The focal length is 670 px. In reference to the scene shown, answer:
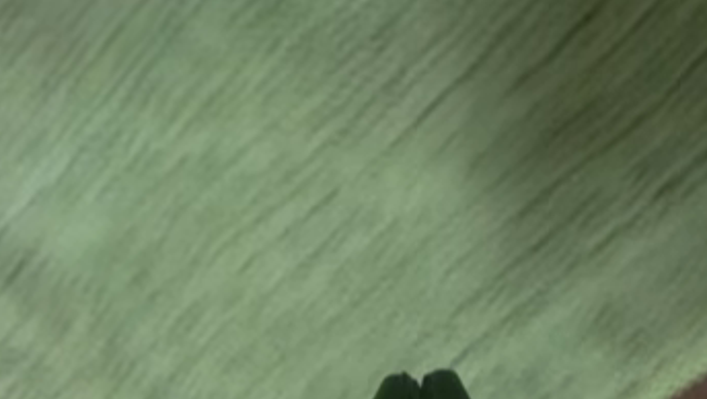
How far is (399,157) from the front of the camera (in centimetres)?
12.8

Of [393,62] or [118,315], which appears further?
[118,315]

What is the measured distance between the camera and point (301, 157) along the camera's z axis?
130mm

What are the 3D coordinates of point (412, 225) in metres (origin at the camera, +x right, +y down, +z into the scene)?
(0.012, 0.005, 0.132)

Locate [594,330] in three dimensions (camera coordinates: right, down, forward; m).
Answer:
(0.050, 0.027, 0.136)

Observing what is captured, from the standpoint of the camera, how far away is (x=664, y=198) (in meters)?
0.12

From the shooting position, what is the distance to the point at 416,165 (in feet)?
0.42

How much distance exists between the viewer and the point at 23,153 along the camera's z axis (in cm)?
13.6

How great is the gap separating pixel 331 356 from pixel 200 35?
0.07 m

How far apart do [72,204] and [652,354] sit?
0.404 ft

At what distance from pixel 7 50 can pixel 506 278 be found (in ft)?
0.35

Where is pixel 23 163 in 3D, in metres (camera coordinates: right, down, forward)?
(-0.064, -0.007, 0.136)

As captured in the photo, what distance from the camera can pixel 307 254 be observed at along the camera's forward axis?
0.449 ft

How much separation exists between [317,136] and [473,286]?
0.04m

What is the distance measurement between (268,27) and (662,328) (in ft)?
0.33

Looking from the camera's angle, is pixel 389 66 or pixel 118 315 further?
pixel 118 315

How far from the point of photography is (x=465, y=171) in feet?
0.42

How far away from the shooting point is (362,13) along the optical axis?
0.392 feet

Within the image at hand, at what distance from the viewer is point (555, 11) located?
11.6cm
